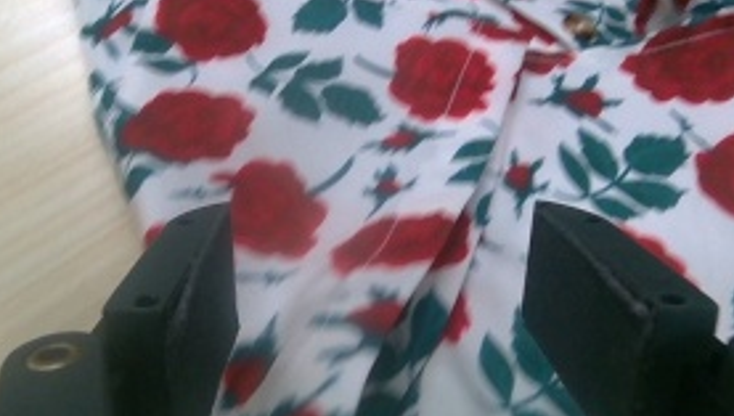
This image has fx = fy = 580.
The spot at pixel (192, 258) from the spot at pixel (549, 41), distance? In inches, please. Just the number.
6.8
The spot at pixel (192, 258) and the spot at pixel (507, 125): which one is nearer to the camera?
spot at pixel (192, 258)
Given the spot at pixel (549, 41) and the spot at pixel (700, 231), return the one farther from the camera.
spot at pixel (549, 41)
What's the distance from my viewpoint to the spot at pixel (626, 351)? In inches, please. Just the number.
3.0
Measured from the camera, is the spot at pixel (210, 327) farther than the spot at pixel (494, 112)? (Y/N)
N
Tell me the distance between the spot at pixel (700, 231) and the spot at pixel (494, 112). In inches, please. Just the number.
2.6
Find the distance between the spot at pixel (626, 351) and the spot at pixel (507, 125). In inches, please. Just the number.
4.6
